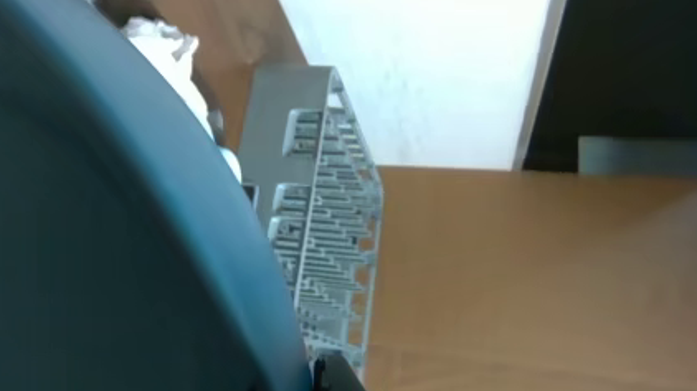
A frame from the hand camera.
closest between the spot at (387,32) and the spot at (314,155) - The spot at (314,155).
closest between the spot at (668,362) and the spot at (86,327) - The spot at (86,327).
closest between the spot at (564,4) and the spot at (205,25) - The spot at (205,25).
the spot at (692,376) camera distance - 105 centimetres.
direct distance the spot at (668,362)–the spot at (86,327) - 119 centimetres.
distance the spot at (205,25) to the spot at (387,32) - 32 centimetres.
